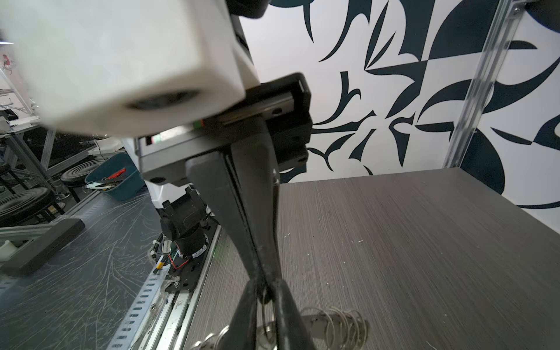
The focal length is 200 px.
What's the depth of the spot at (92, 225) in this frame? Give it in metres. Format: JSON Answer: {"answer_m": 0.600}
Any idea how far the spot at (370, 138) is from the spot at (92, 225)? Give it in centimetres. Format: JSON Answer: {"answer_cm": 91.4}
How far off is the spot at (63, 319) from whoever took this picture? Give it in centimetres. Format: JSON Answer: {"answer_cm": 37.4}
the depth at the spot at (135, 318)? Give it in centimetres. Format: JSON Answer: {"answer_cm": 35.8}
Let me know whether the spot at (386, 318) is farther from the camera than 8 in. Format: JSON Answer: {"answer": true}
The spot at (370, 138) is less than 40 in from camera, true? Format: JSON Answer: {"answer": true}
